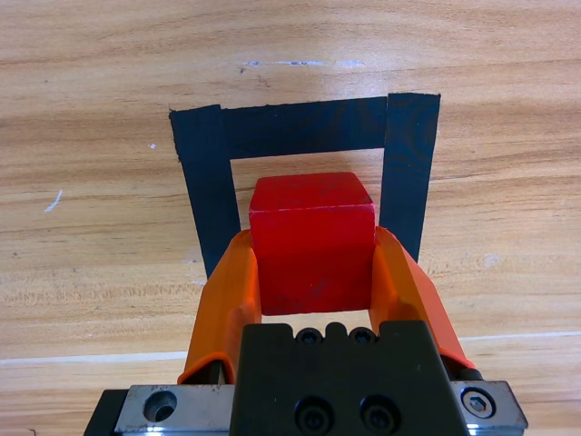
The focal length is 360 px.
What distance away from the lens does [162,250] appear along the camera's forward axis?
16.6 cm

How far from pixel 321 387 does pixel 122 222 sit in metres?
0.126

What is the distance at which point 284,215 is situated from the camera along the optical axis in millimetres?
112

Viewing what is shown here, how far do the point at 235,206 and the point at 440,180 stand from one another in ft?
0.288

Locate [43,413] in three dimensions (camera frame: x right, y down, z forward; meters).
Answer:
(-0.157, 0.123, 0.226)

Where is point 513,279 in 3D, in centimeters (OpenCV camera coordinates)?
(11.1, 2.9, 17.6)

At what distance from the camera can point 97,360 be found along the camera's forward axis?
0.202 meters

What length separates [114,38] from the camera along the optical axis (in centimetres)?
12.3

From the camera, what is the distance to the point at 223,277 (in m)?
0.109

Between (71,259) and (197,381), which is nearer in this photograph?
(197,381)

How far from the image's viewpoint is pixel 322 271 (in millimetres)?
120

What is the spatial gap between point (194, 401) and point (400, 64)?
124mm

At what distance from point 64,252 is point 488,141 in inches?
7.59

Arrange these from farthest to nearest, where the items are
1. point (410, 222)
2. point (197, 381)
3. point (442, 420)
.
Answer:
1. point (410, 222)
2. point (197, 381)
3. point (442, 420)

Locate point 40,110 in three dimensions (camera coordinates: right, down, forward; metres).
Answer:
(-0.095, -0.042, 0.135)

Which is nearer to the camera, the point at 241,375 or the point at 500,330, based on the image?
the point at 241,375

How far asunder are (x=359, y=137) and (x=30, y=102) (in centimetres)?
12.6

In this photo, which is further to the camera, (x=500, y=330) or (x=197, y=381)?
(x=500, y=330)

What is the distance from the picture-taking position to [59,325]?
0.189 m

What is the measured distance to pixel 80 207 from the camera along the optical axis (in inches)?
6.10

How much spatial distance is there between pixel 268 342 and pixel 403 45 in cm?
11.0

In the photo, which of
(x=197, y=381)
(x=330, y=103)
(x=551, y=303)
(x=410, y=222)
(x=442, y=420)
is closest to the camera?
(x=442, y=420)

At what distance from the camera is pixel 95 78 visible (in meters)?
0.129
